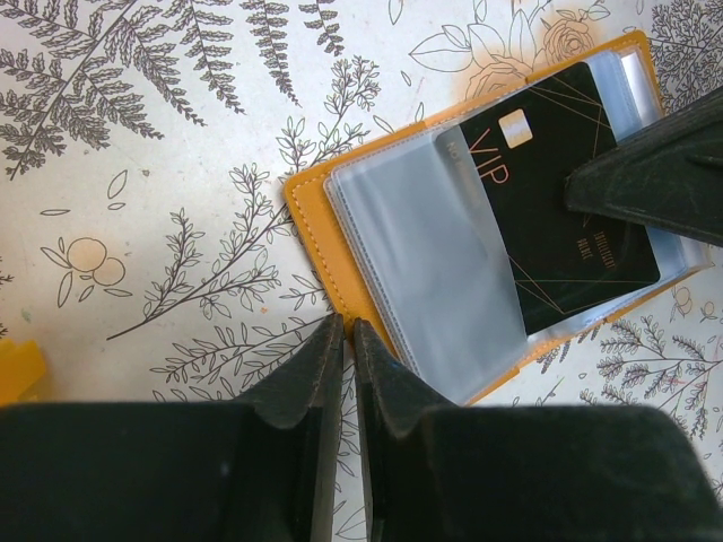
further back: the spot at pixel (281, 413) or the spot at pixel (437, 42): The spot at pixel (437, 42).
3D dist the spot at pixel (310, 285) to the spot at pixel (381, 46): 8.5 cm.
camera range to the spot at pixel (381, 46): 15.1 cm.
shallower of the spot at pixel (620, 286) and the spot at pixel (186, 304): The spot at pixel (186, 304).
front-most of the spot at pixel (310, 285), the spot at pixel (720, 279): The spot at pixel (310, 285).
